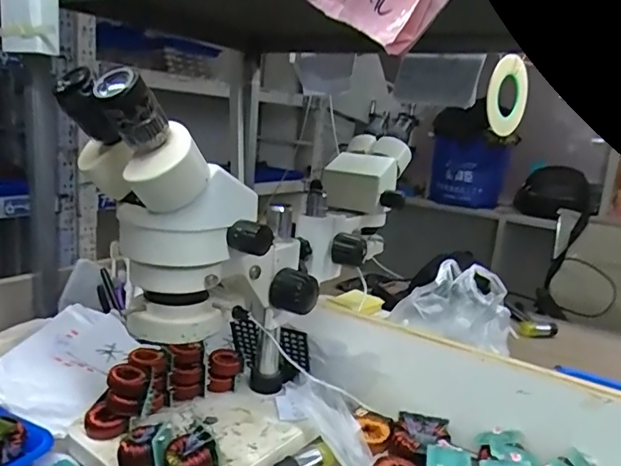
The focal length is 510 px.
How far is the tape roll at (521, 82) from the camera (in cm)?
98.3
